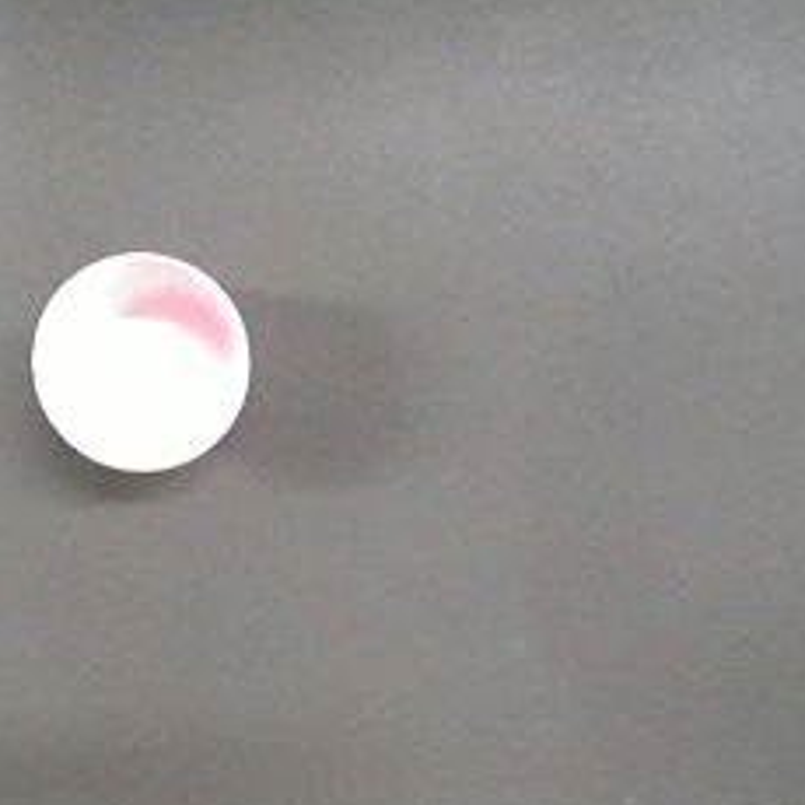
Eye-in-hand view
gripper aperture needed for the cup? In centimetres, please. Tell me briefly.
About 8.2 cm, judging by the image.
